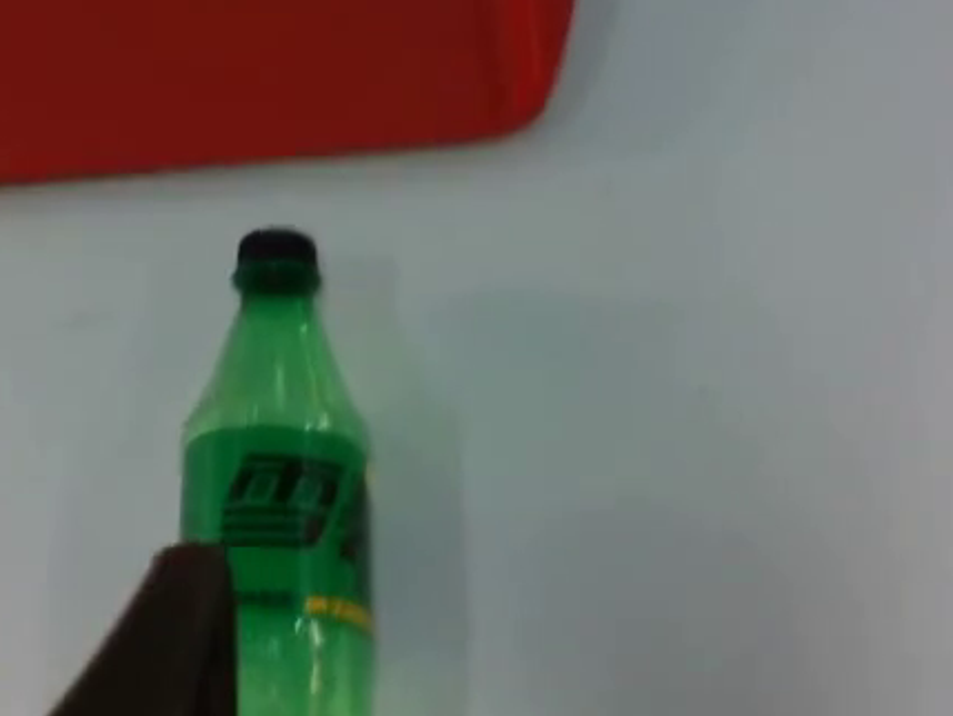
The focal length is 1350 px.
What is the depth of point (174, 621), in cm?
9.8
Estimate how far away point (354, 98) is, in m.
0.542
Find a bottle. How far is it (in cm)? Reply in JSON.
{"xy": [278, 439], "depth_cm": 40.7}
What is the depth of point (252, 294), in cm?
46.2
